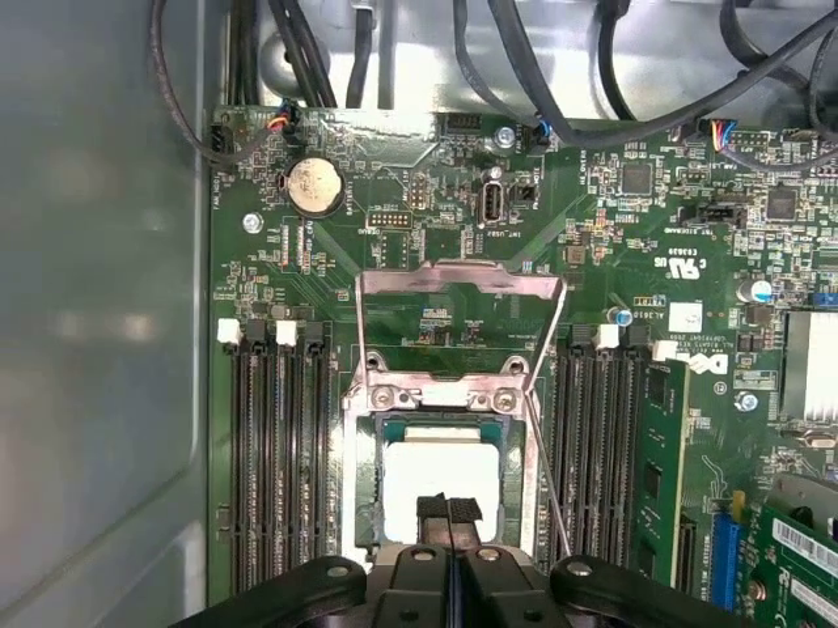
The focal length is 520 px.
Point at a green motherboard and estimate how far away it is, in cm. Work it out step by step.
Location: (685, 254)
Endpoints: (211, 356), (785, 360)
Span in the image = sqrt((785 - 211)^2 + (360 - 356)^2) = 574 px
Actual span ≈ 22.9 cm
Depth = focal length * actual span / span in the image = 520 * 22.9 / 574 = 20.7 cm
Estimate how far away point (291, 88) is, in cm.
21.3
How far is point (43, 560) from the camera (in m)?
0.116
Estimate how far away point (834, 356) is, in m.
0.198
